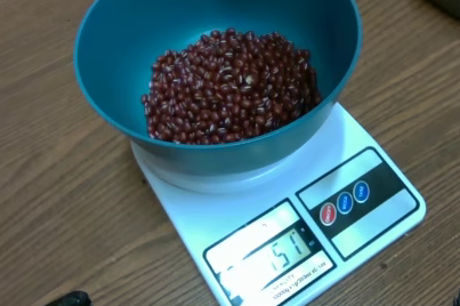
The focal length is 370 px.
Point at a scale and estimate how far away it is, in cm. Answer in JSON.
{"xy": [185, 204], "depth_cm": 25.3}
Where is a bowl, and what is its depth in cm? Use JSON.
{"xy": [106, 69], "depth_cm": 23.5}
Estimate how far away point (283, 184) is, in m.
0.257
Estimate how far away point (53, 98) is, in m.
0.331
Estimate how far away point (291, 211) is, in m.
0.250
